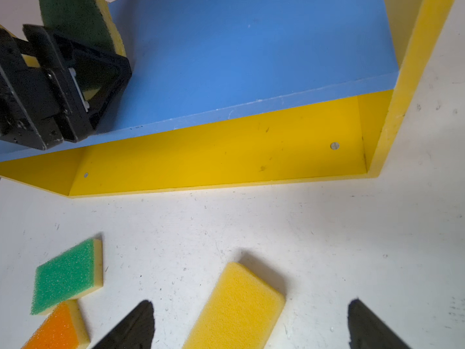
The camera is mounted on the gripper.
If you read the photo like a line of English text, does the green-topped sponge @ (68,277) come before or after the middle?
before
Would moving the gripper right in the camera's view bring it closer to the green-topped sponge?
no
